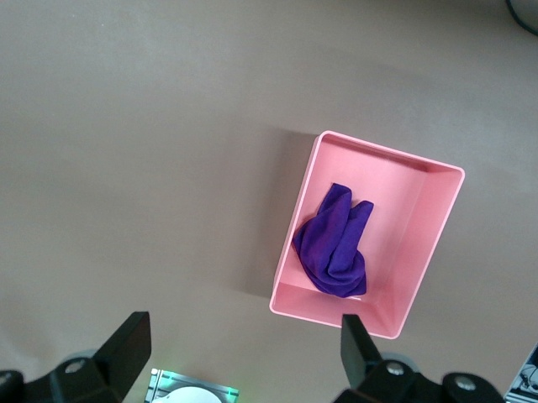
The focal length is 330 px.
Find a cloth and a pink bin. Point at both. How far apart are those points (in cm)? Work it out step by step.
Cloth: pixel (325, 243), depth ≈ 58.5 cm
Pink bin: pixel (412, 189), depth ≈ 61.4 cm
Gap in the image plane ≈ 19.6 cm
Depth gap = 61.4 - 58.5 = 2.9 cm
Total distance = √(gap in the image plane² + depth gap²) = √(19.6² + 2.9²) = 19.8 cm
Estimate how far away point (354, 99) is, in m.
0.58
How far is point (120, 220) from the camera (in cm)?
62.8
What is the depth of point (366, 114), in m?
0.58
